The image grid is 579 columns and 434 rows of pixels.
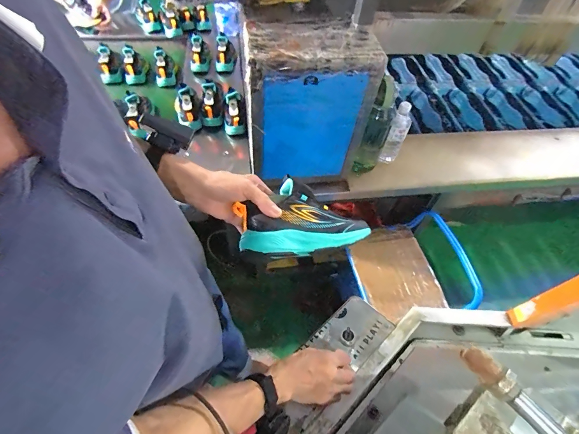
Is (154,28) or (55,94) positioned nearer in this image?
(55,94)

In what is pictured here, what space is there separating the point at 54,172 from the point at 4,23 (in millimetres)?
76

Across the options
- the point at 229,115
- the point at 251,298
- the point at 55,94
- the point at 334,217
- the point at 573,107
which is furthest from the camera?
the point at 573,107

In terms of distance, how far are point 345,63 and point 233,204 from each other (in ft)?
1.442

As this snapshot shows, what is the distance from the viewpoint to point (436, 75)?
1.533 meters

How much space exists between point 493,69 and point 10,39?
194.5 cm

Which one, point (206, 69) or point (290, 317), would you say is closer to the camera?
point (290, 317)

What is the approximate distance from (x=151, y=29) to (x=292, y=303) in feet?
4.653

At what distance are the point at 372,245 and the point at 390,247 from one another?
67mm

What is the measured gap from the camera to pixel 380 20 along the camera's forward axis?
822 mm

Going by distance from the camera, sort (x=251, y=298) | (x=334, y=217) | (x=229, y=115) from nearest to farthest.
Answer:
(x=334, y=217)
(x=229, y=115)
(x=251, y=298)

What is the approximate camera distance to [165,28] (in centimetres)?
146.7

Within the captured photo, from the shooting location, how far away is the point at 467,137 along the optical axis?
3.705ft

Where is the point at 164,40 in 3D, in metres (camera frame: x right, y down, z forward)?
(-0.606, -0.858, 1.509)

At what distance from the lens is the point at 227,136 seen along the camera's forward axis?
1.140 meters

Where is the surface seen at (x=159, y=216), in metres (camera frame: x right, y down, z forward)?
(-0.133, 0.000, 0.317)

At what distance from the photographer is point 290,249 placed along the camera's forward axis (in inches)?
17.34

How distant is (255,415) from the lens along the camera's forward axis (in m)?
0.432

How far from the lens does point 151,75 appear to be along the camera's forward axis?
1287 millimetres

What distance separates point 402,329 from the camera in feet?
2.053

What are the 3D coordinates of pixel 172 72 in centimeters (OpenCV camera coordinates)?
(-48.2, -60.0, 128.5)

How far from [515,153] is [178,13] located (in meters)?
1.571

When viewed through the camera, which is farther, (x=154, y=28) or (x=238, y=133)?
(x=154, y=28)
